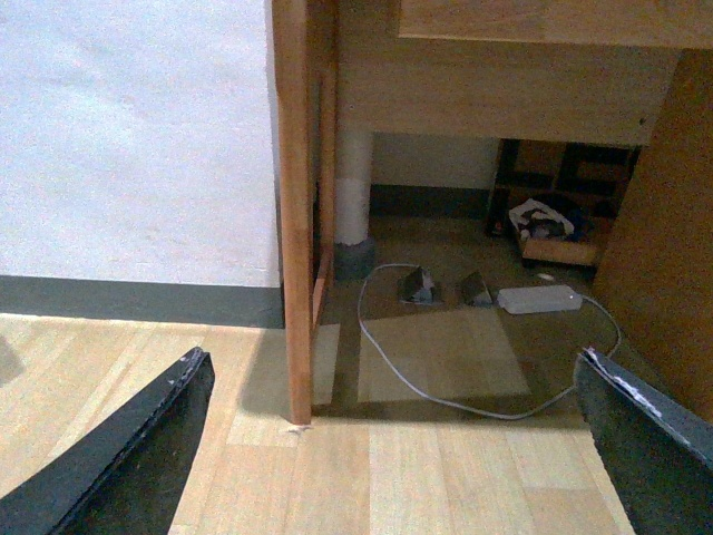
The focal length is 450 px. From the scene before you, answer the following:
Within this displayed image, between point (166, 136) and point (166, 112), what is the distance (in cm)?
4.6

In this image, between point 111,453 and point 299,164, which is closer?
point 111,453

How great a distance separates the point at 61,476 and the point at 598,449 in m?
0.098

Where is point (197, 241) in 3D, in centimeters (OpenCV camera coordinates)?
(-33.8, -7.0, 94.8)

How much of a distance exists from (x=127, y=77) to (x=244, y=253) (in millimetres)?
390

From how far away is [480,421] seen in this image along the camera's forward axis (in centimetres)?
74.5

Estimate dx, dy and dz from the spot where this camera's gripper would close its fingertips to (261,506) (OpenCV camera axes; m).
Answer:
(-0.139, 0.298, 0.506)

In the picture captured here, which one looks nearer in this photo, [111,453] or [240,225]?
[111,453]

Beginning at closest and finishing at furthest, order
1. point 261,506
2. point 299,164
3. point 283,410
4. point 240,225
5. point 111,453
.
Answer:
point 111,453 → point 299,164 → point 261,506 → point 283,410 → point 240,225

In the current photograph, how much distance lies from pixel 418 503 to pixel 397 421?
146 mm

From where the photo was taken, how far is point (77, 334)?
37.23 inches

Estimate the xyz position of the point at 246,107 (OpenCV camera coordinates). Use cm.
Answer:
(-19.3, -29.4, 78.2)

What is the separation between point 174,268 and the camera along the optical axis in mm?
988

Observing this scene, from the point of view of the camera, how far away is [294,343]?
0.624 meters

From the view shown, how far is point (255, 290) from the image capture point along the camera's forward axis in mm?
971

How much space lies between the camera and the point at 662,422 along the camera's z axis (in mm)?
75

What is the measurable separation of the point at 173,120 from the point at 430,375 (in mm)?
662

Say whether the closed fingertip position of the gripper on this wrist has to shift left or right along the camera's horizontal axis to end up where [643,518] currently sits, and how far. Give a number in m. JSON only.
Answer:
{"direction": "right", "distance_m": 0.044}

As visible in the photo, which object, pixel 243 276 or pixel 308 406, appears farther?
pixel 243 276

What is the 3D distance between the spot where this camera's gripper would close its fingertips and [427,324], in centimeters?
87.3

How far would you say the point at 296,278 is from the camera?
0.571 m

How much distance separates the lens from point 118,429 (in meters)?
0.073

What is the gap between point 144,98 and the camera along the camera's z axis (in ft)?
2.538

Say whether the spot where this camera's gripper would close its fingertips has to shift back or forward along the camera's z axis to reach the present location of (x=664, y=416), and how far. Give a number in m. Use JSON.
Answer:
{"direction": "back", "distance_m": 0.025}

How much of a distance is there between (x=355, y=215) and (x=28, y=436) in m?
0.736

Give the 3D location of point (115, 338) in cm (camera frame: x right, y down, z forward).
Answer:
(-50.8, 13.5, 93.1)

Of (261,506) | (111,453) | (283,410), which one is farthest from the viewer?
(283,410)
